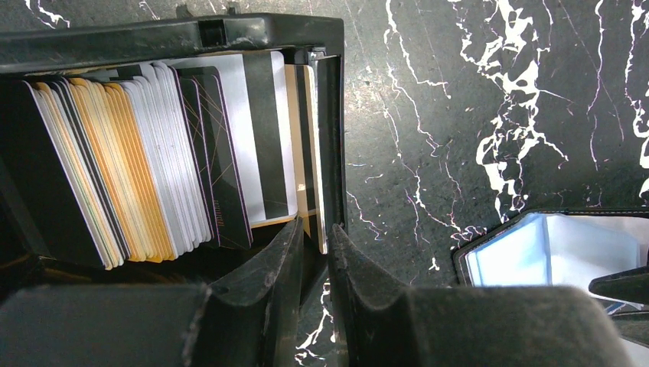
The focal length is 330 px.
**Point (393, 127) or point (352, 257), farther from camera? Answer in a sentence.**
Point (393, 127) is deeper.

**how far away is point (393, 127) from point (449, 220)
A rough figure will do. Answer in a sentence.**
The distance is about 9 centimetres.

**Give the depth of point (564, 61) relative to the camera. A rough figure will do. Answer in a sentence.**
Point (564, 61) sits about 22 centimetres away.

